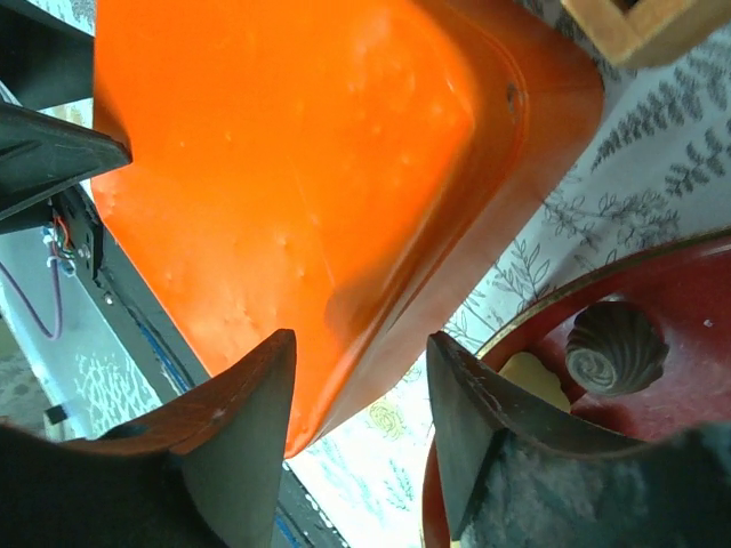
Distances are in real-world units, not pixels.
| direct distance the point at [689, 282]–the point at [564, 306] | 34 mm |
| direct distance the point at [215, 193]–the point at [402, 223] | 92 mm |
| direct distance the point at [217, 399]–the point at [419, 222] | 63 mm |
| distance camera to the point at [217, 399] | 90 mm |
